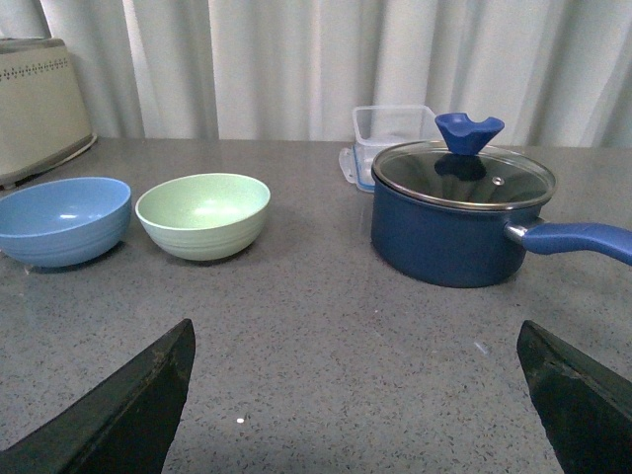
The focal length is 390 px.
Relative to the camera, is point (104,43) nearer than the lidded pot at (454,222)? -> No
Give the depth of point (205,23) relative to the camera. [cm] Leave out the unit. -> 68.3
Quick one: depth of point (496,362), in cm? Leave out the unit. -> 28.8
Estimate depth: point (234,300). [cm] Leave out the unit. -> 35.0
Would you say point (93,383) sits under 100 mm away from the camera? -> No
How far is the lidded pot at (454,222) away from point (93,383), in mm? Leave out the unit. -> 299
